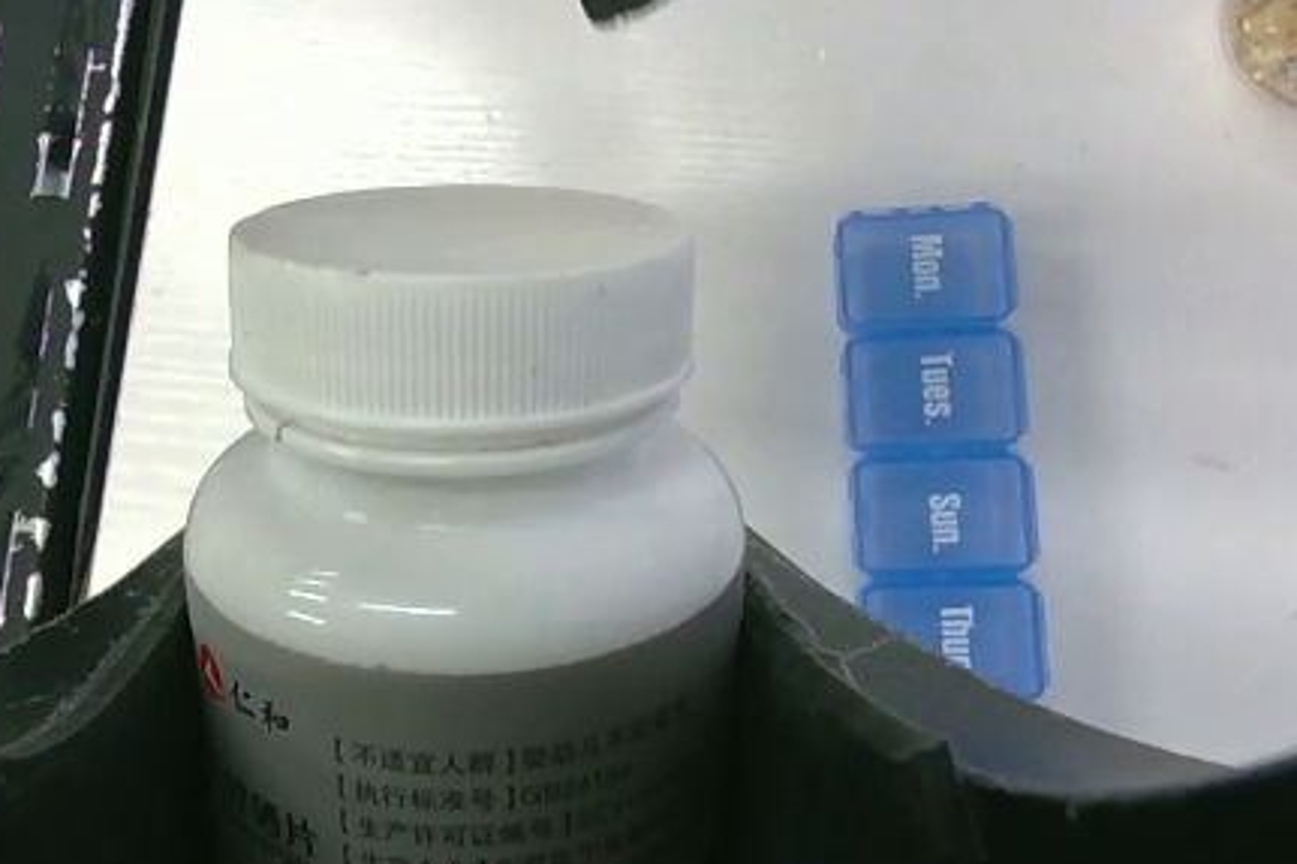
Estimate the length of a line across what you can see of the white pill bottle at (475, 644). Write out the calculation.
Actual span ≈ 4.4 cm
Endpoints: (197, 644), (735, 644)
Span in the image = 735 − 197 = 538 px
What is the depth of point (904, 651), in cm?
9.5
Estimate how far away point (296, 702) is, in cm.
8.7
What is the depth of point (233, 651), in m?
0.09
